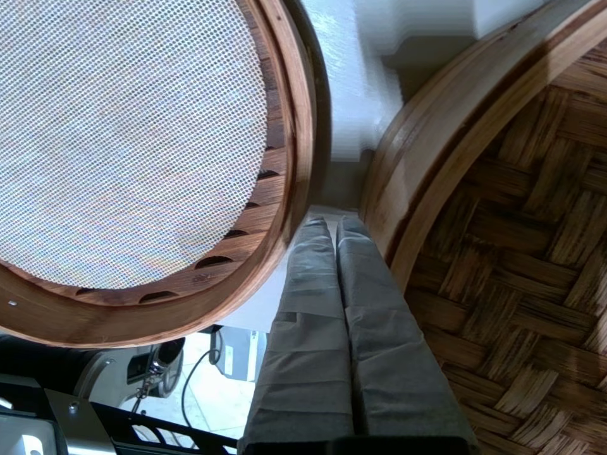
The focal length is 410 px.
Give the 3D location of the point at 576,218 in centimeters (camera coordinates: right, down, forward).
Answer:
(8.9, -0.3, 13.0)

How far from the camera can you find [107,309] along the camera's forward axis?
0.806ft

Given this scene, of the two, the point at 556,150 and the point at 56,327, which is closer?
the point at 556,150

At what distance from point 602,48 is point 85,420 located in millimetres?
546

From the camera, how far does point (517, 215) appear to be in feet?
0.44

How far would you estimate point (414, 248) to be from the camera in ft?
0.46

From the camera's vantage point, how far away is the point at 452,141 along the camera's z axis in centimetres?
12.6

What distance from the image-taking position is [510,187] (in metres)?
0.13

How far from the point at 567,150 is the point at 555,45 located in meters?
0.03

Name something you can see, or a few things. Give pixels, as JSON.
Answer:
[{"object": "weave", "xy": [554, 265]}]

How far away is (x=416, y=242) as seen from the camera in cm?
13.8

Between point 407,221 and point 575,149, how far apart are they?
5.5cm

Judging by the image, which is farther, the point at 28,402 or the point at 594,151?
the point at 28,402

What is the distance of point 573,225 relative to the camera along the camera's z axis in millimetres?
131

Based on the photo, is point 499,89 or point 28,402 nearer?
point 499,89

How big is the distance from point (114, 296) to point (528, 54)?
0.24 m

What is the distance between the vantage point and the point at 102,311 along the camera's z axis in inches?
9.65

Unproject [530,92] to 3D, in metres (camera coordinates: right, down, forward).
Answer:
(0.066, -0.039, 0.117)
